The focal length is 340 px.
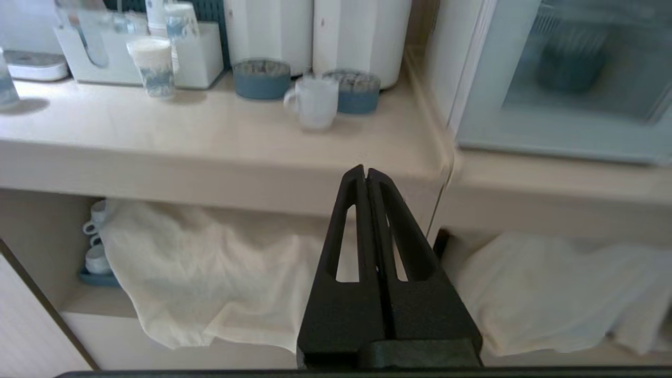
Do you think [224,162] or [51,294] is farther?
[51,294]

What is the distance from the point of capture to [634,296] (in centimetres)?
78.2

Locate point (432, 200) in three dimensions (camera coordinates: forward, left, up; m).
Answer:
(0.552, -0.154, -0.014)

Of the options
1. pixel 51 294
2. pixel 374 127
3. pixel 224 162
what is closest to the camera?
pixel 224 162

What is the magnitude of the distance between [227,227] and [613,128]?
0.763 m

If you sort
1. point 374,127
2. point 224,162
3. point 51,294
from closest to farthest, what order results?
1. point 224,162
2. point 374,127
3. point 51,294

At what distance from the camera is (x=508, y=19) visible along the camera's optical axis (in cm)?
45.9

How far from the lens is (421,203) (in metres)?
0.556

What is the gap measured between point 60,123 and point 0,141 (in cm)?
7.9

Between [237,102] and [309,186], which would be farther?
[237,102]

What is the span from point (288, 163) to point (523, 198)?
1.208 ft

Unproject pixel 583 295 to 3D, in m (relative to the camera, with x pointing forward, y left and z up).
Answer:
(0.780, -0.568, -0.240)

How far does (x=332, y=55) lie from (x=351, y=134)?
22.3cm

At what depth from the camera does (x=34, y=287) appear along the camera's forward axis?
0.746 m

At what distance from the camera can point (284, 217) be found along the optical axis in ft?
2.688

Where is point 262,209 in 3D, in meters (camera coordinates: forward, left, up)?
(0.581, 0.126, -0.030)

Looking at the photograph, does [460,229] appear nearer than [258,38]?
Yes

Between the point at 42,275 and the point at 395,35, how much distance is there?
938 millimetres

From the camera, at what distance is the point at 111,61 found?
2.218 feet

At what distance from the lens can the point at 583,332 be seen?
0.820 meters

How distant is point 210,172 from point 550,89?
53.9cm

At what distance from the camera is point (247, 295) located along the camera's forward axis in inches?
32.70

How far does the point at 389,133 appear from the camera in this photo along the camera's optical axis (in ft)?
2.021
